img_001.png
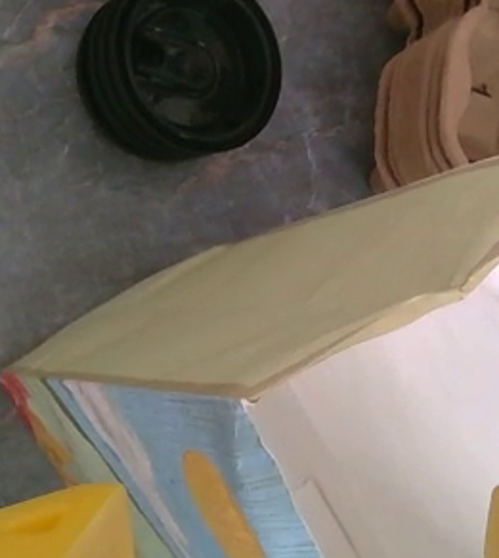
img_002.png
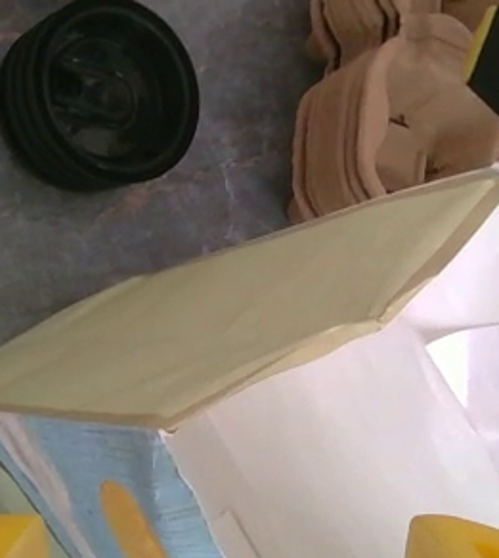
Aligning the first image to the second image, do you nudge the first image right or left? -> left
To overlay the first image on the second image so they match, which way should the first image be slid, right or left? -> left
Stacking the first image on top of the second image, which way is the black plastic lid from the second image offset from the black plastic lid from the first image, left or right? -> left
